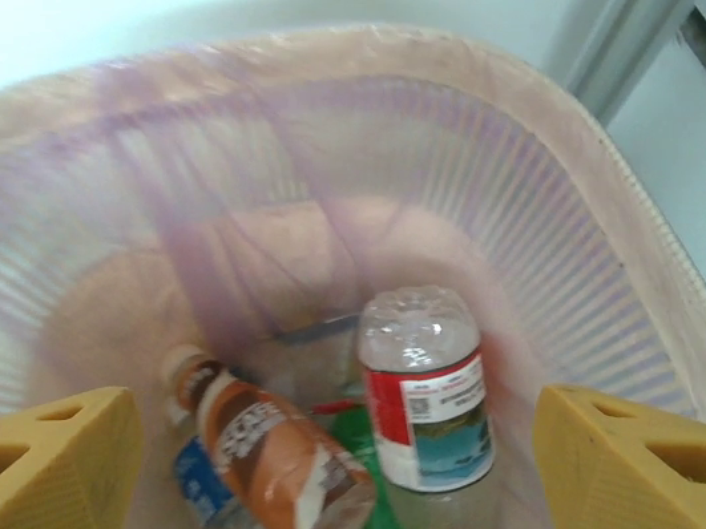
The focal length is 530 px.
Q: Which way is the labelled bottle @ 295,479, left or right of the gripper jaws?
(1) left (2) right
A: (1) left
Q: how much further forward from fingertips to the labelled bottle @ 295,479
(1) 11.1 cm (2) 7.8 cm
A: (1) 11.1 cm
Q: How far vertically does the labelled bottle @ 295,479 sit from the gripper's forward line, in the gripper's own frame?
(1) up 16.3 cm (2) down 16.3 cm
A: (2) down 16.3 cm
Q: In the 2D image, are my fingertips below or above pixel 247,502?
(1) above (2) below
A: (1) above
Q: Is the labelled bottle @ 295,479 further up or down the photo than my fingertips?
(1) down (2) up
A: (1) down
